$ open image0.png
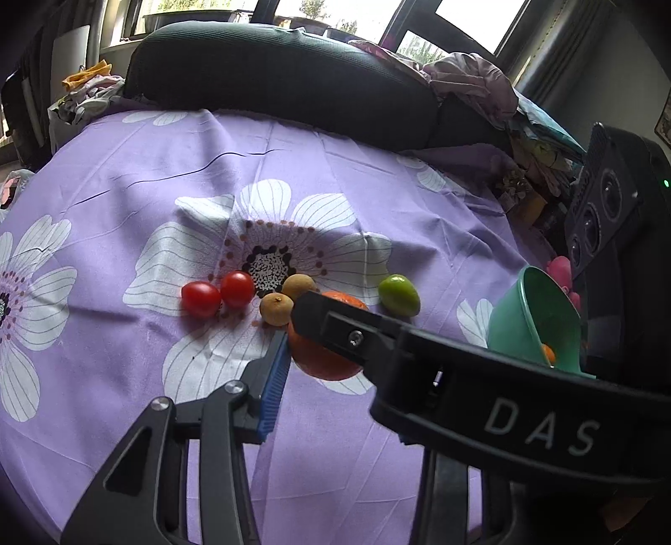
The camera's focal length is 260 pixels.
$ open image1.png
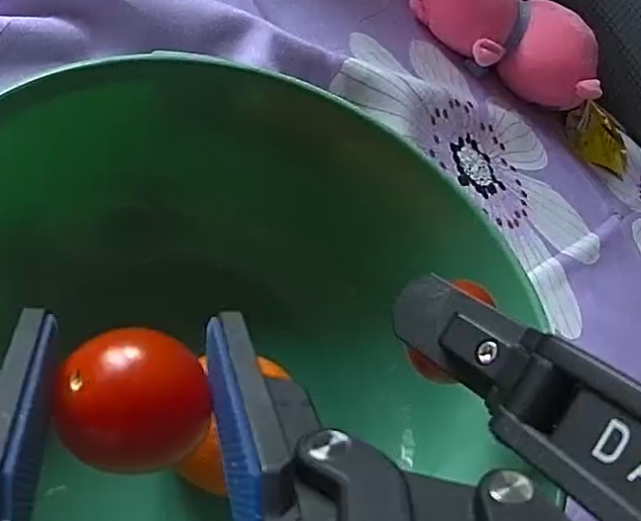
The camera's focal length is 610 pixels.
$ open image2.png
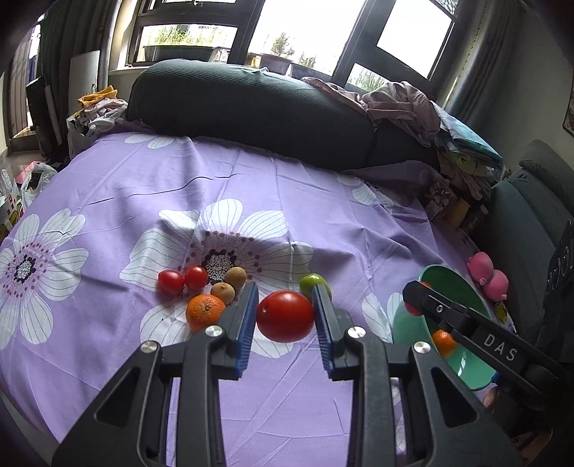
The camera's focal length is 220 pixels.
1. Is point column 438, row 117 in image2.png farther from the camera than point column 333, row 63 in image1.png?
Yes.
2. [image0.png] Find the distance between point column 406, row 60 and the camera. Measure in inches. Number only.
19.4
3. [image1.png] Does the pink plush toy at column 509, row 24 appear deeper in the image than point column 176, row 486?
Yes.
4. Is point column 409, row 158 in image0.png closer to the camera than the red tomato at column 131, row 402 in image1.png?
No.
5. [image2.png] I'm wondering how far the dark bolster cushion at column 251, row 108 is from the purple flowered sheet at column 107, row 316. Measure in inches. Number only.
21.4
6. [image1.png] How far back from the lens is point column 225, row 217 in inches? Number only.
9.2
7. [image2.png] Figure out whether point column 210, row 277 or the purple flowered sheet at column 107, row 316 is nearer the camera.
purple flowered sheet at column 107, row 316
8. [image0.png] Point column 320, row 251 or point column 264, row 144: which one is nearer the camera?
point column 320, row 251
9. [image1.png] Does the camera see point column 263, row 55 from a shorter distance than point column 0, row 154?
No.
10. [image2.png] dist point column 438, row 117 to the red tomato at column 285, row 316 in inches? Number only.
27.9
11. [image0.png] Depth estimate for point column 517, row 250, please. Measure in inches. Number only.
17.0
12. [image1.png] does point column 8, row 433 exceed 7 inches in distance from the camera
No.
